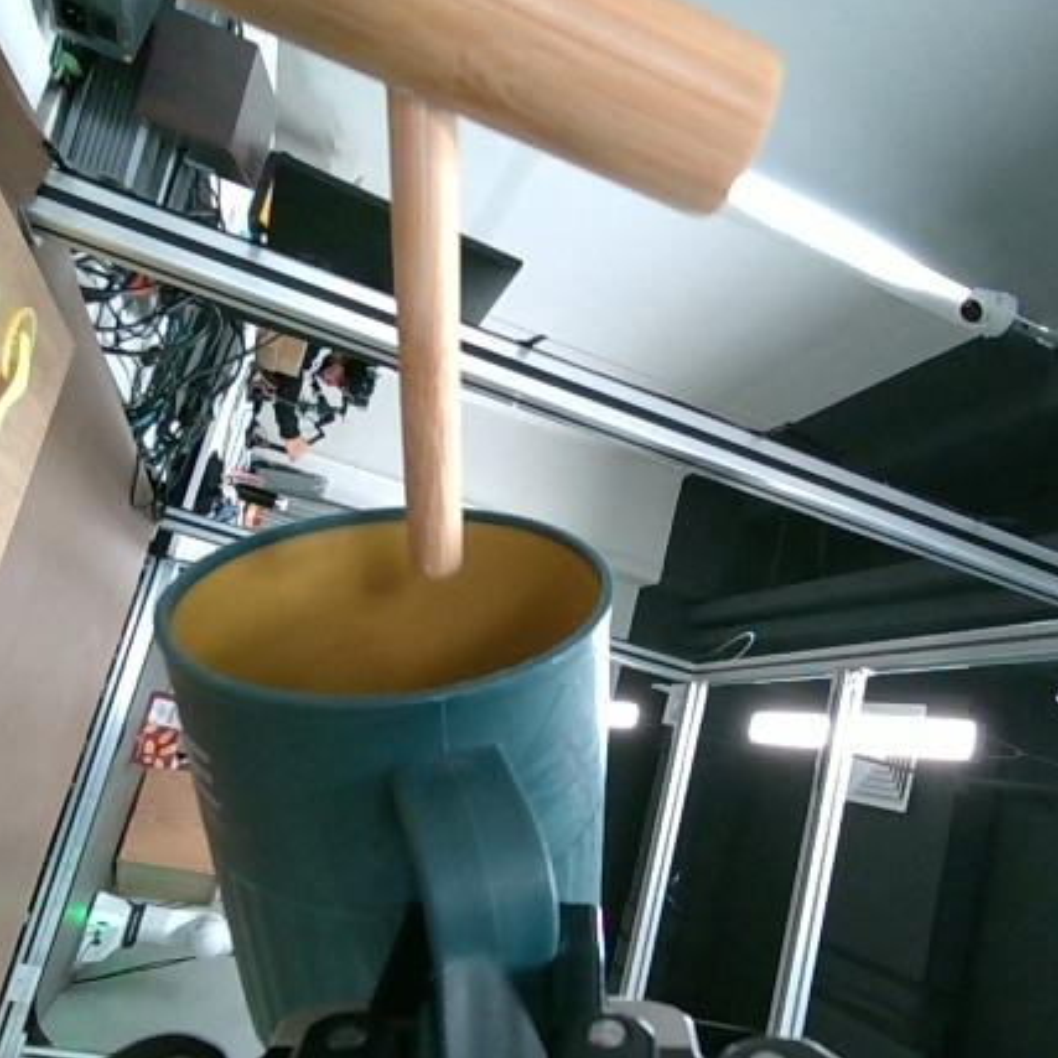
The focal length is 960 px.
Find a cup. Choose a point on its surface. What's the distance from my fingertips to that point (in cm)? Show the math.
Where the fingertips would meet: pixel (499, 958), depth ≈ 16.4 cm
Cup: pixel (291, 747), depth ≈ 14.0 cm
Ahead = object depth - fingertip depth = 14.0 - 16.4 = -2.4 cm
Right of the fingertips ≈ -2.9 cm
Down from the fingertips ≈ -4.0 cm
Total distance = √(ahead² + right² + down²) = √((-2.4)² + (-2.9)² + (-4.0)²) = 5.5 cm
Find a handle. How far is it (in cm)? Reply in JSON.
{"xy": [422, 132], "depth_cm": 12.9}
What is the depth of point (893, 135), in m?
2.994
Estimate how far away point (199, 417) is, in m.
1.649
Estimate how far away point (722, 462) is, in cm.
84.1
